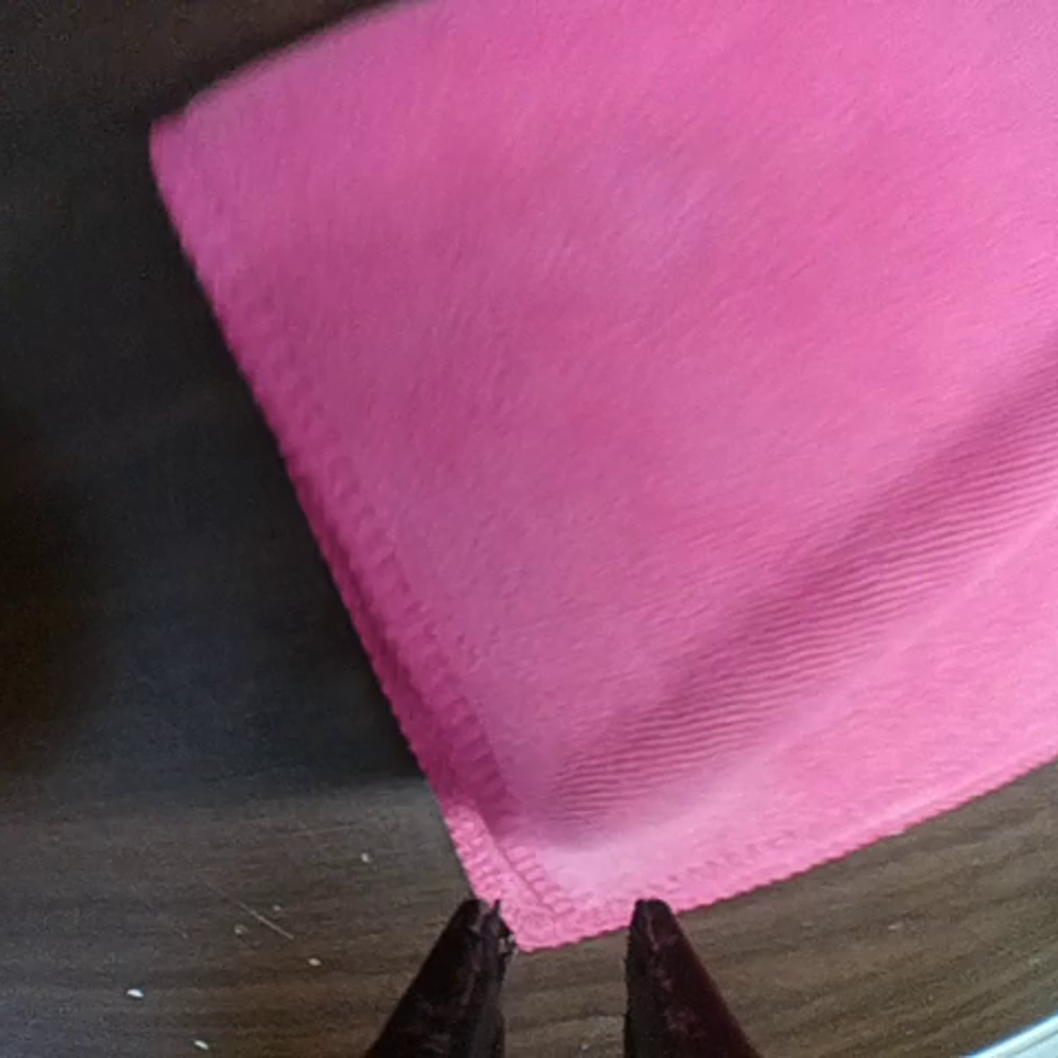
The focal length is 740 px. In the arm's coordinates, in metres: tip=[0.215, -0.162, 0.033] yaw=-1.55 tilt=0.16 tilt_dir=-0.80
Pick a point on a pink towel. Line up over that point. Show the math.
Pink towel: pixel (743, 375)
Going straight down, the gripper lands at: (545, 833)
Gap right in the picture: about 0.026 m
Gap up in the picture: about 0.071 m
Picture right, in the arm's axes = (cos(yaw), sin(yaw)) = (cos(-1.55), sin(-1.55)) = (0.021, -1.000)
Picture up, in the arm's axes = (-sin(yaw), cos(yaw)) = (1.000, 0.021)
Move = gap right * picture right + gap up * picture up = 0.026 * (0.021, -1.000) + 0.071 * (1.000, 0.021) = (0.072, -0.025) m
New position = tip + move = (0.215, -0.162) + (0.072, -0.025) = (0.287, -0.187) m
Distance to move = sqrt(0.072^2 + (-0.025)^2) = 0.076 m
Lined up to begin with (within 0.02 m)? 0.076 >= 0.02, so no
